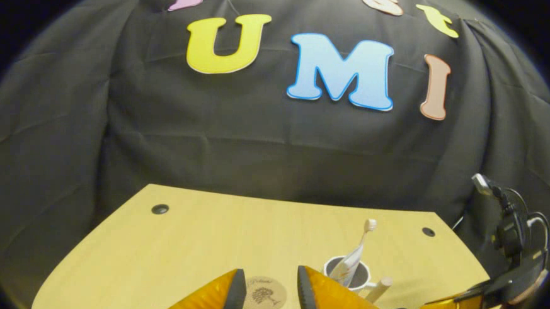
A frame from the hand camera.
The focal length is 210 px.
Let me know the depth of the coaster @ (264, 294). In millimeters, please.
323
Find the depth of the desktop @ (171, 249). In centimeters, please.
41.6
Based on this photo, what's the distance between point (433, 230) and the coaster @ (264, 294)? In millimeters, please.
725
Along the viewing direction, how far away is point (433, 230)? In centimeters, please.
57.1
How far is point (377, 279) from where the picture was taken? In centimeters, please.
36.1
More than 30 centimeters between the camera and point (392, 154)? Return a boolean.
true
